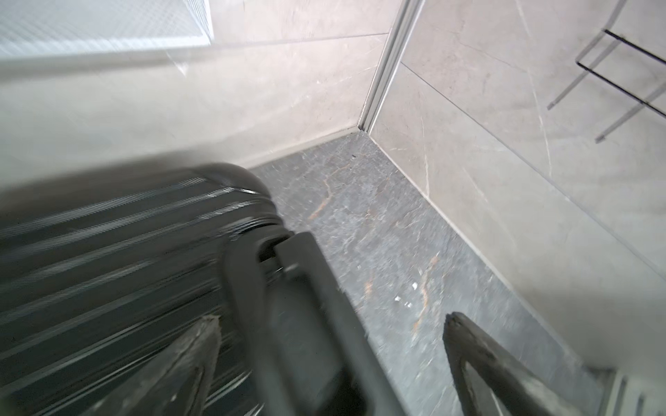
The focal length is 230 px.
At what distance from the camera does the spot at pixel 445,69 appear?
18.6 in
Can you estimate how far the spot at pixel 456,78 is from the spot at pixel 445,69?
1.1 in
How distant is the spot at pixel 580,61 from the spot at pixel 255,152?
22.7 in
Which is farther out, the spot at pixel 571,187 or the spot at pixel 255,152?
The spot at pixel 255,152
